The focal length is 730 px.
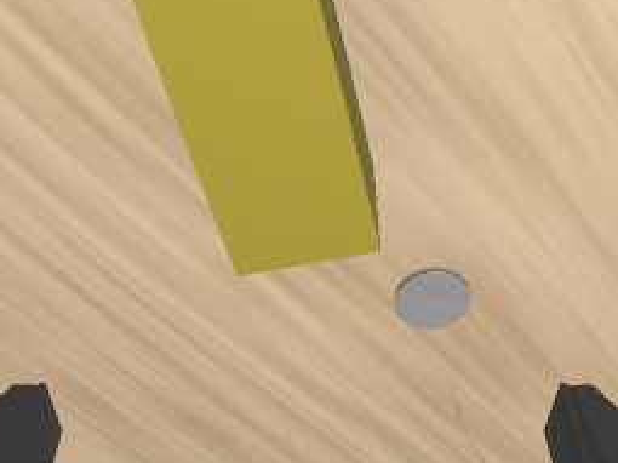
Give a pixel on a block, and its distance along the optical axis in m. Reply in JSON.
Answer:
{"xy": [258, 71], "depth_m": 0.112}

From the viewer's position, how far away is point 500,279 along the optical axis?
0.17 meters

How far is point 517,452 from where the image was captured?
0.21 m

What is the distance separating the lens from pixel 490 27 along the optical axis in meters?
0.14

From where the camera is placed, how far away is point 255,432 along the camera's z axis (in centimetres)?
21.0

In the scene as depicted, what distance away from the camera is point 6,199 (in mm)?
163

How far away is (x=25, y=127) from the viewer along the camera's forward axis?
0.497ft

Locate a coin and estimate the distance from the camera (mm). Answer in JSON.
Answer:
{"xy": [432, 299], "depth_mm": 174}

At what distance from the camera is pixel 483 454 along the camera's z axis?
0.21 m

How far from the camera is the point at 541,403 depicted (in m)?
0.20
